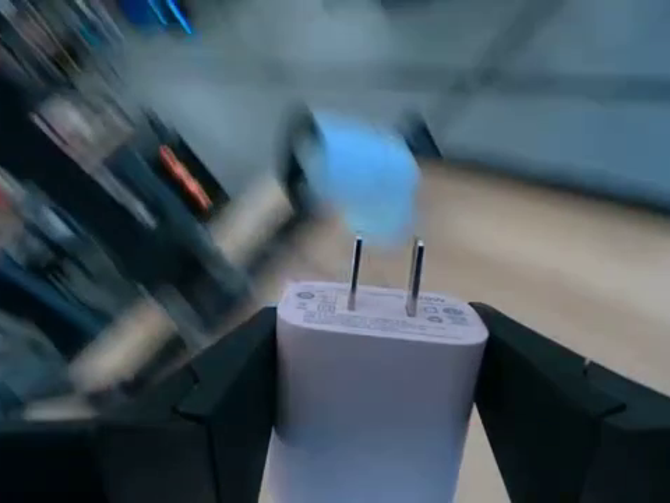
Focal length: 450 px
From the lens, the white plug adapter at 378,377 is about 3 inches away.
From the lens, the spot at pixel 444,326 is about 4 inches away.
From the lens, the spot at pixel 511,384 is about 3 inches away.
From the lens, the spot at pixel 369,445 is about 4 inches away.
